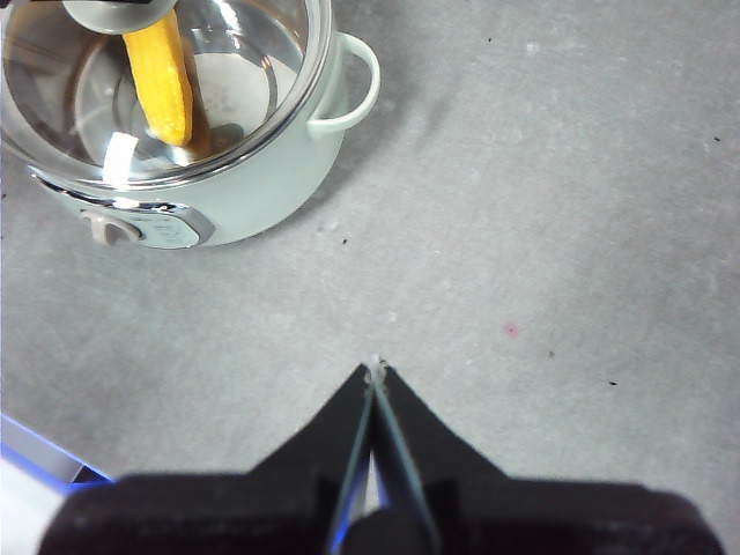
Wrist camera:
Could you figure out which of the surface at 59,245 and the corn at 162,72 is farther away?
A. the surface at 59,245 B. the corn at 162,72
A
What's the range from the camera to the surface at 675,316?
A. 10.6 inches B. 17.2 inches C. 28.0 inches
B
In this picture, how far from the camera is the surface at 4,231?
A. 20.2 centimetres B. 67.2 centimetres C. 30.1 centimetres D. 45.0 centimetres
D
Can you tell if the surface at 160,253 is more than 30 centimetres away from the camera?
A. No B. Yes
B
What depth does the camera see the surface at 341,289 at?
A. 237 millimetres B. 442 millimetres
B
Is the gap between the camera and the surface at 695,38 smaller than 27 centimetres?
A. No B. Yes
A
